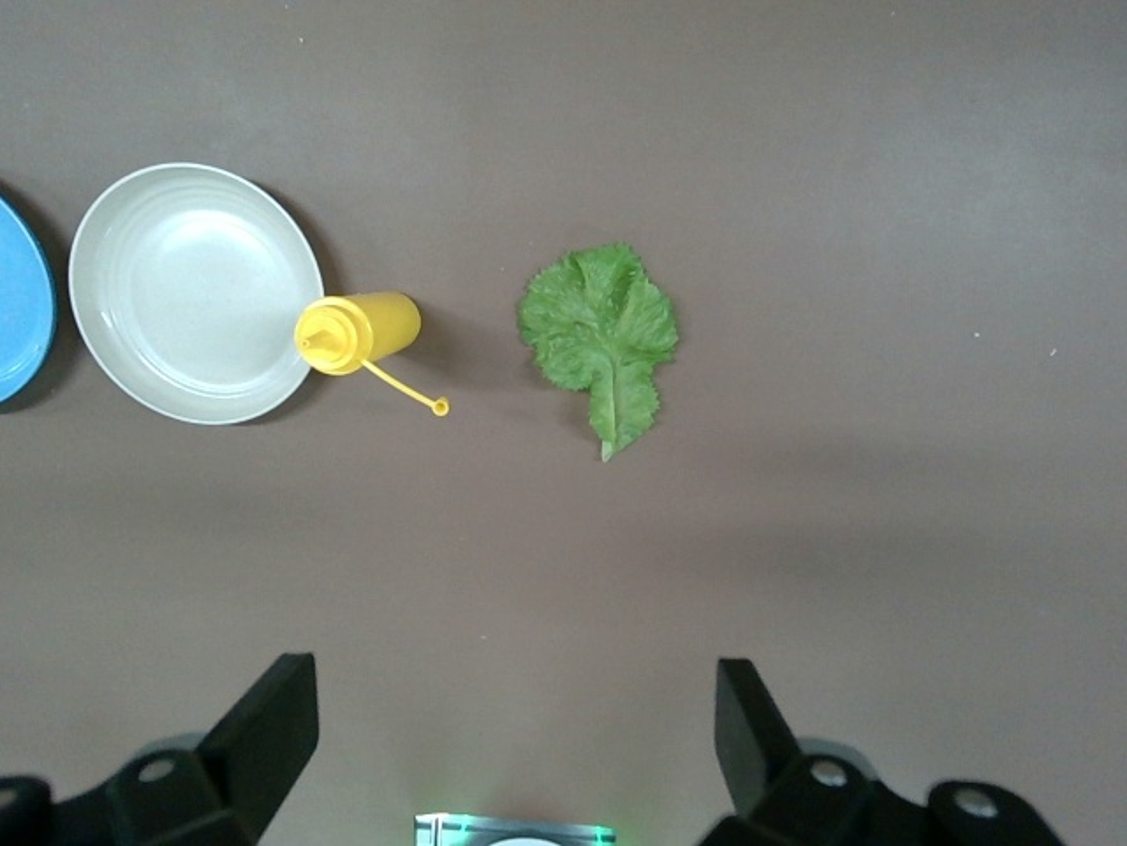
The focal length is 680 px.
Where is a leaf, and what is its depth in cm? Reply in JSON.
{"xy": [596, 321], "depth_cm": 52.6}
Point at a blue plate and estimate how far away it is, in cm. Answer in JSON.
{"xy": [25, 274], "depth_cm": 52.9}
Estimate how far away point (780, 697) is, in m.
0.622
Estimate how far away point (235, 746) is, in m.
0.114
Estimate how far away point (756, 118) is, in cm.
50.8
